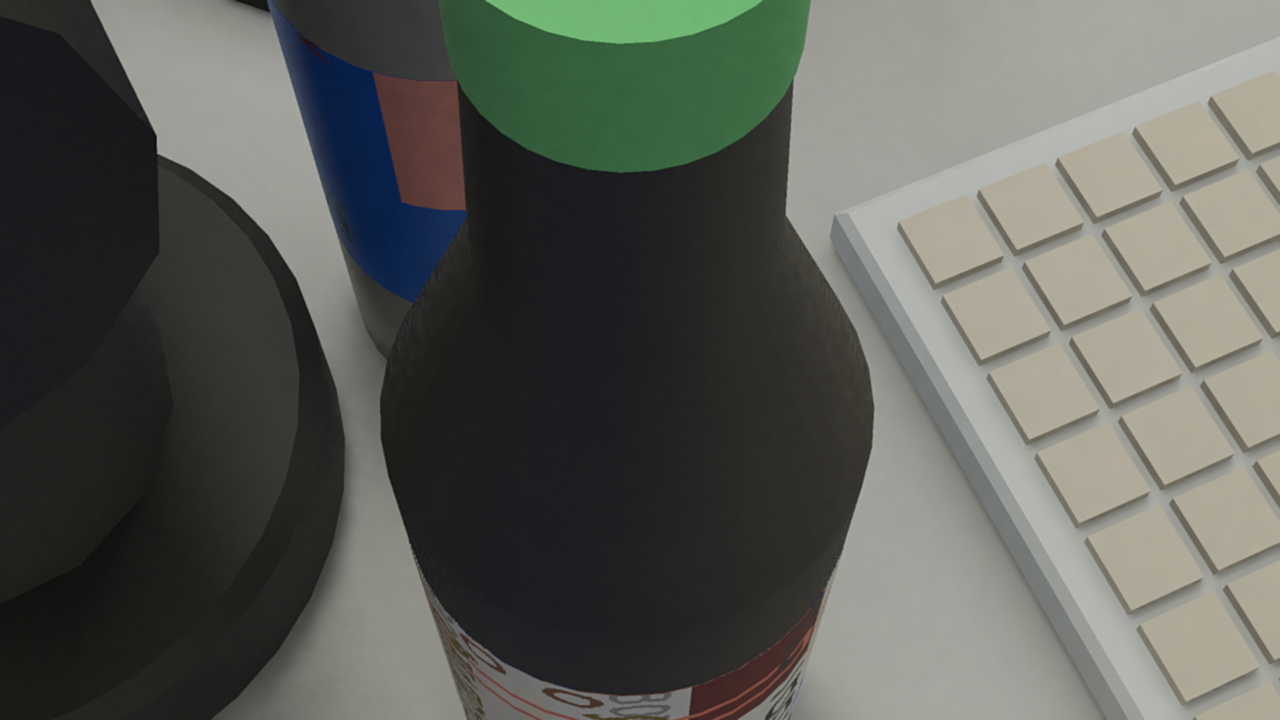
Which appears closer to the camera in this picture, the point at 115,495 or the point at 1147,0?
the point at 115,495

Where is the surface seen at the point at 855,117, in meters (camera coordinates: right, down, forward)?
(0.048, -0.054, 0.398)

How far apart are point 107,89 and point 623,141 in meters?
0.08

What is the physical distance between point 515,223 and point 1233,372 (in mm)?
236

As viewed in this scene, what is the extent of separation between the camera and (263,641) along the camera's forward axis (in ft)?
1.08

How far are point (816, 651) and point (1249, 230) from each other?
12.6cm

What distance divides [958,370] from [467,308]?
0.19 m

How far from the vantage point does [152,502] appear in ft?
1.05

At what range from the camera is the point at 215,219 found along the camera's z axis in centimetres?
34.5

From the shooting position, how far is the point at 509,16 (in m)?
0.13

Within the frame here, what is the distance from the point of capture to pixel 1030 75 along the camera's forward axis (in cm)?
40.4

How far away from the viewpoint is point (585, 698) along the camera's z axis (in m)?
0.23

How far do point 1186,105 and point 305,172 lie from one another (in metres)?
0.19

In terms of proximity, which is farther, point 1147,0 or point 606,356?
point 1147,0

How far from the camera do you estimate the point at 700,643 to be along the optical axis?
0.21 metres

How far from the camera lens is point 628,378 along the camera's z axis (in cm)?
17.2

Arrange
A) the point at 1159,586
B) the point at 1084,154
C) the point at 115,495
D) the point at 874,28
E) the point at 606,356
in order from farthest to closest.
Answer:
the point at 874,28, the point at 1084,154, the point at 1159,586, the point at 115,495, the point at 606,356

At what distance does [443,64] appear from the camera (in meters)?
0.26

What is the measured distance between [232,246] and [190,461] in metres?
0.04

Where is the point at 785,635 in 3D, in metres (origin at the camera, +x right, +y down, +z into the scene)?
(0.019, 0.035, 0.226)

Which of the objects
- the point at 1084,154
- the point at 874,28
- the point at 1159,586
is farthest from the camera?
the point at 874,28

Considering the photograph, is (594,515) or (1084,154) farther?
(1084,154)

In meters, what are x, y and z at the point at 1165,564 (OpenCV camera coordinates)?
(0.099, 0.039, 0.334)
